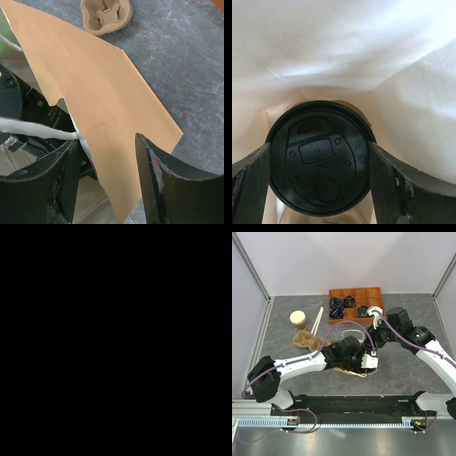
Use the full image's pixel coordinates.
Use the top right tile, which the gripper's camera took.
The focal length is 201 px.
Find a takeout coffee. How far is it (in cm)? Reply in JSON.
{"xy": [318, 156], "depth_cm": 15.2}
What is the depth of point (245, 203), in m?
0.09
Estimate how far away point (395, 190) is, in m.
0.09
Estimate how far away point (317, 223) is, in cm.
17.4
